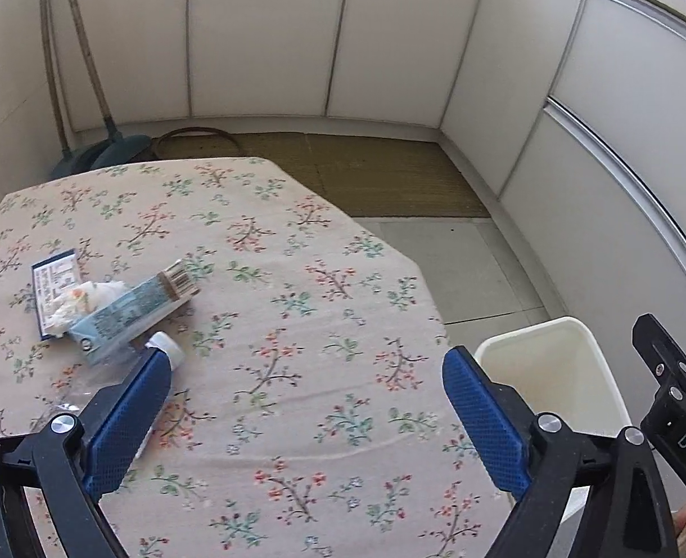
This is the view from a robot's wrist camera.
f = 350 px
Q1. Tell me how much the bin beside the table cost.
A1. The photo can't tell us what the bin cost, as no price is visible.

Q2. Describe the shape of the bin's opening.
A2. It looks like a rectangle with rounded corners.

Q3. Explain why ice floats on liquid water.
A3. Water expands as it freezes, so ice is less dense than liquid water.

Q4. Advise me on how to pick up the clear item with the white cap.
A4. Grip it gently around its body, since it looks like thin plastic that could crumple if squeezed hard.

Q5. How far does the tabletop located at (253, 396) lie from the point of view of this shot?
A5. Around 27.7 cm.

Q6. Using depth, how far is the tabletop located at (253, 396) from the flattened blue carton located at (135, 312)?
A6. Best guess: 12.2 cm.

